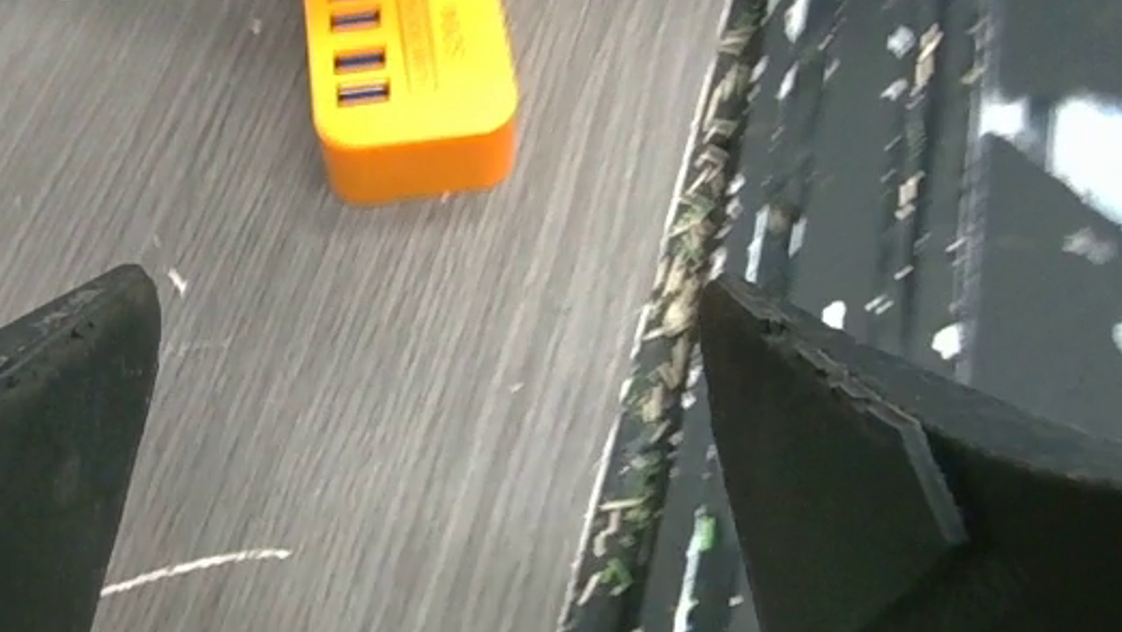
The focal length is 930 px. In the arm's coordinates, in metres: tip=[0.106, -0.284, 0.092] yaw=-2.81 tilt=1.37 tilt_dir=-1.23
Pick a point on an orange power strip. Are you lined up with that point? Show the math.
Orange power strip: at (413, 82)
Going straight down, the gripper lands at: (449, 419)
Gap right in the image ≈ -0.006 m
Gap up in the image ≈ 0.072 m
Image right, in the arm's axes = (cos(yaw), sin(yaw)) = (cos(-2.81), sin(-2.81)) = (-0.946, -0.326)
Image up, in the arm's axes = (-sin(yaw), cos(yaw)) = (0.326, -0.946)
Move = gap right × image right + gap up × image up = -0.006 × (-0.946, -0.326) + 0.072 × (0.326, -0.946) = (0.029, -0.066) m
Target = tip + move = (0.106, -0.284) + (0.029, -0.066) = (0.135, -0.350) m
Distance to move = √(0.029² + (-0.066)²) = 0.072 m
Lined up (within 0.02 m)? 0.072 ≥ 0.02, so no
